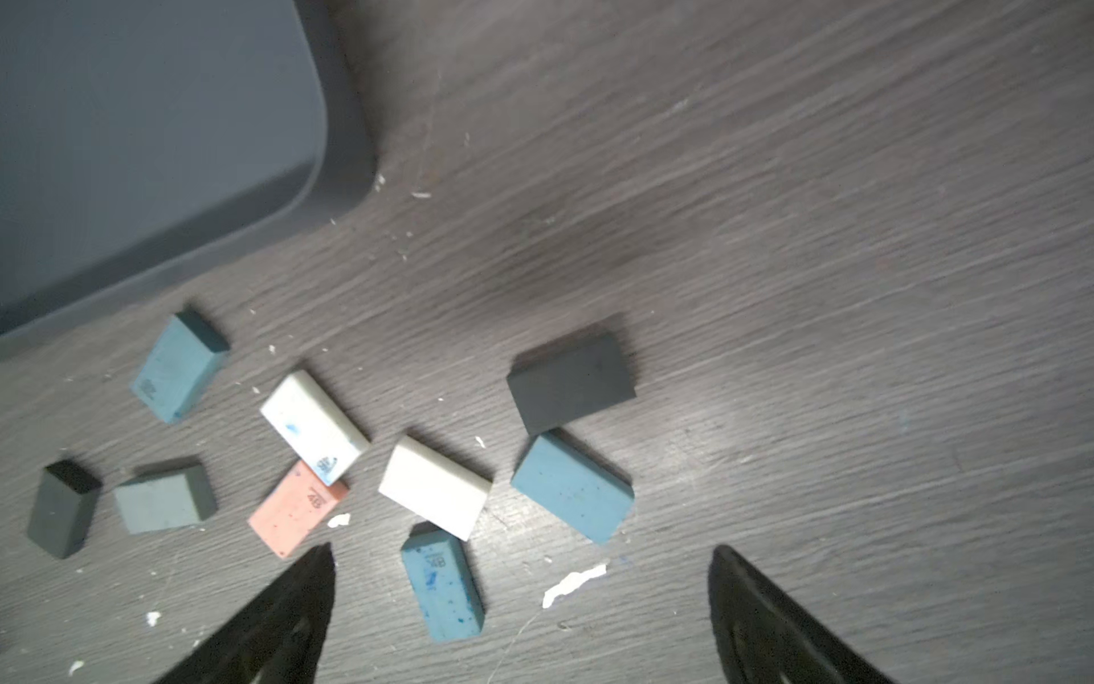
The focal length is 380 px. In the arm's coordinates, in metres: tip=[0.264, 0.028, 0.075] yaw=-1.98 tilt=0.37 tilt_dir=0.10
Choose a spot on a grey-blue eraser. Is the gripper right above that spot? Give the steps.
Grey-blue eraser: pixel (556, 478)
Going straight down, the gripper lands at: (559, 458)
Gap right in the picture ~ -0.001 m
Gap up in the picture ~ -0.008 m
Picture right, in the arm's axes = (cos(yaw), sin(yaw)) = (cos(-1.98), sin(-1.98)) = (-0.398, -0.917)
Picture up, in the arm's axes = (-sin(yaw), cos(yaw)) = (0.917, -0.398)
Move = gap right * picture right + gap up * picture up = -0.001 * (-0.398, -0.917) + (-0.008) * (0.917, -0.398) = (-0.007, 0.004) m
Goal = tip + move = (0.264, 0.028) + (-0.007, 0.004) = (0.257, 0.032) m
Length of the move = sqrt((-0.007)**2 + 0.004**2) = 0.008 m
Lined up (within 0.02 m)? 0.008 < 0.02, so yes
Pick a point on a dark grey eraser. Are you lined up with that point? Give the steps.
Dark grey eraser: pixel (571, 386)
Going straight down, the gripper lands at: (559, 458)
Gap right in the picture ~ 0.005 m
Gap up in the picture ~ 0.027 m
Picture right, in the arm's axes = (cos(yaw), sin(yaw)) = (cos(-1.98), sin(-1.98)) = (-0.398, -0.917)
Picture up, in the arm's axes = (-sin(yaw), cos(yaw)) = (0.917, -0.398)
Move = gap right * picture right + gap up * picture up = 0.005 * (-0.398, -0.917) + 0.027 * (0.917, -0.398) = (0.023, -0.015) m
Goal = tip + move = (0.264, 0.028) + (0.023, -0.015) = (0.287, 0.013) m
Length of the move = sqrt(0.023**2 + (-0.015)**2) = 0.027 m
Lined up (within 0.02 m)? 0.027 >= 0.02, so no
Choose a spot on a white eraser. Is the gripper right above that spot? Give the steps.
White eraser: pixel (431, 485)
Going straight down, the gripper lands at: (559, 458)
Gap right in the picture ~ -0.054 m
Gap up in the picture ~ -0.016 m
Picture right, in the arm's axes = (cos(yaw), sin(yaw)) = (cos(-1.98), sin(-1.98)) = (-0.398, -0.917)
Picture up, in the arm's axes = (-sin(yaw), cos(yaw)) = (0.917, -0.398)
Move = gap right * picture right + gap up * picture up = -0.054 * (-0.398, -0.917) + (-0.016) * (0.917, -0.398) = (0.007, 0.056) m
Goal = tip + move = (0.264, 0.028) + (0.007, 0.056) = (0.271, 0.084) m
Length of the move = sqrt(0.007**2 + 0.056**2) = 0.056 m
Lined up (within 0.02 m)? 0.056 >= 0.02, so no
